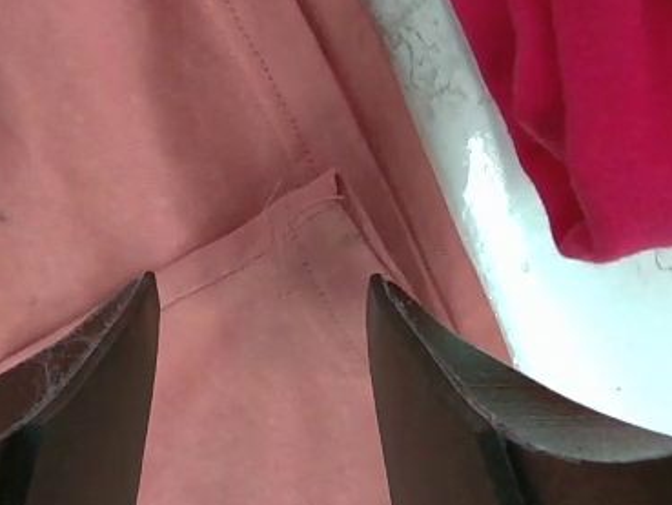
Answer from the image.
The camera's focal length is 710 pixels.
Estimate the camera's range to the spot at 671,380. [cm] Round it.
Around 19 centimeters.

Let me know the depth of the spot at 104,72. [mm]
Somewhere near 172 millimeters.

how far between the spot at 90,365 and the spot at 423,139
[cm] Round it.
About 10 centimeters, straight-line.

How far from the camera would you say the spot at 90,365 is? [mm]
The depth is 96 millimeters.

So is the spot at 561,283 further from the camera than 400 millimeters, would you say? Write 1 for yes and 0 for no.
0

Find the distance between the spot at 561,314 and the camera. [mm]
183 millimeters from the camera.

